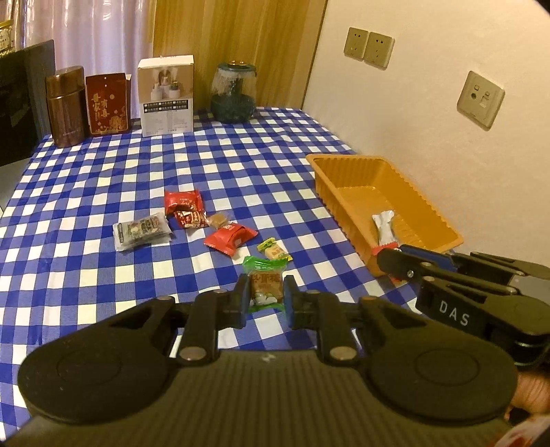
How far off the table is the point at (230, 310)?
Its height is 19.3cm.
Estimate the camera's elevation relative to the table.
It's 28.6cm up.
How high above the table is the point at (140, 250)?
It's 0.0cm up.
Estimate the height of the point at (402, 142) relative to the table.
It's 10.8cm up.
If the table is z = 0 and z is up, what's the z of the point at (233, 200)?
Its height is 0.0cm.
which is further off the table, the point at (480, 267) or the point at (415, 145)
The point at (480, 267) is higher.
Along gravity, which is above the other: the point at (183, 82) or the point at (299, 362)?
The point at (299, 362) is higher.
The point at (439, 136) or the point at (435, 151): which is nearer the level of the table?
It's the point at (435, 151).
